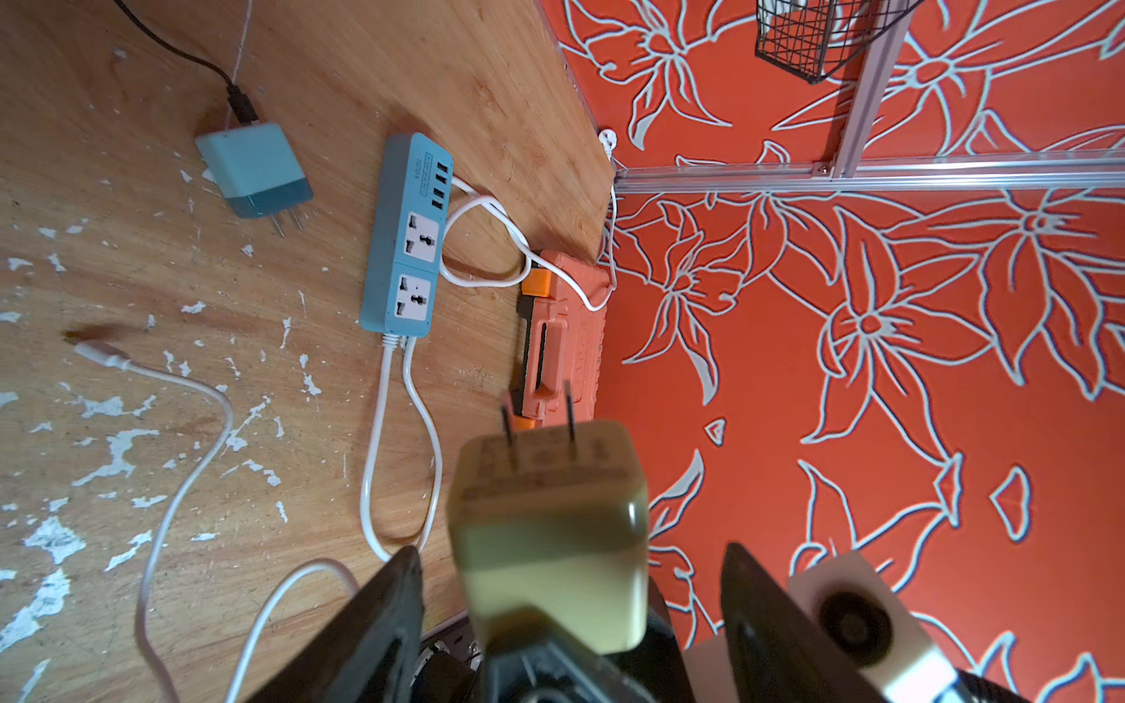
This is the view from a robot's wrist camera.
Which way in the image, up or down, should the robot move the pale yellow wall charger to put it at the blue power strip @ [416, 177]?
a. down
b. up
b.
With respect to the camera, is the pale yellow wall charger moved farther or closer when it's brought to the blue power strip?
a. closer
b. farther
b.
